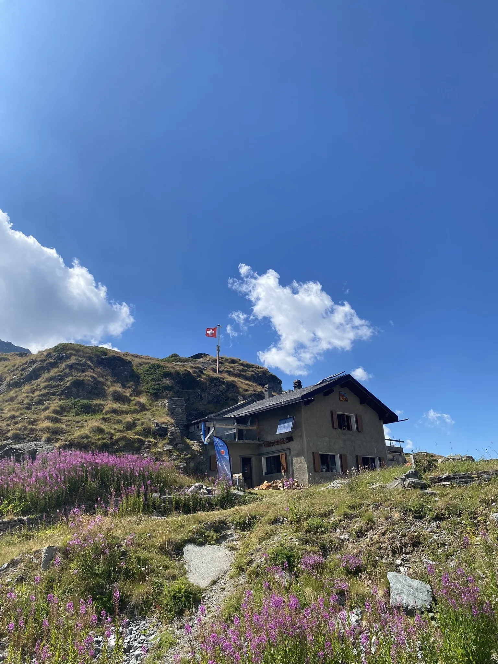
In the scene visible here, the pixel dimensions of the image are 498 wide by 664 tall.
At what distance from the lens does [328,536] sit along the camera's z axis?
8.70 metres

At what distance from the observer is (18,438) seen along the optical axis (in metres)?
27.5

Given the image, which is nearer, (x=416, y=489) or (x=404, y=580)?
(x=404, y=580)

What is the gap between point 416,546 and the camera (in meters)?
7.55

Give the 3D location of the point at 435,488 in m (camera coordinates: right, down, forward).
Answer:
(4.95, 4.14, 10.60)

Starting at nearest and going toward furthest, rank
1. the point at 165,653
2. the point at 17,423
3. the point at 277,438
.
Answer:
the point at 165,653
the point at 277,438
the point at 17,423

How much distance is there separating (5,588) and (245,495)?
877 cm

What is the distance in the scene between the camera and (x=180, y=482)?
1563cm

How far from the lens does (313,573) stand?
703 cm

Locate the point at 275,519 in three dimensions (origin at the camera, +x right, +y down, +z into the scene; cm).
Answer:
(67, 484, 1033)

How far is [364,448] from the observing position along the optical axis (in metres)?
27.2

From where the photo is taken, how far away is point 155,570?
8.16 meters

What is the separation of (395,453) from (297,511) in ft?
96.0

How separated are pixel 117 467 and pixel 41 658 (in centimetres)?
1014

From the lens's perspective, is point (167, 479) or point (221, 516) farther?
point (167, 479)

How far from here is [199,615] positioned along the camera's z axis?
18.3ft

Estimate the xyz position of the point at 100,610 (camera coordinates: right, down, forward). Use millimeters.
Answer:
(-2637, 4938, 7086)

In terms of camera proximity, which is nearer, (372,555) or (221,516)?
(372,555)

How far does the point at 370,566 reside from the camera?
7109mm

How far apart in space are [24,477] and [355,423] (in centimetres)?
2020

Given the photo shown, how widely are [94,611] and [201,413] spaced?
37.0 m

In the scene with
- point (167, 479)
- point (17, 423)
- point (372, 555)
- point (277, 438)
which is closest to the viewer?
point (372, 555)

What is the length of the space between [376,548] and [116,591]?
476cm
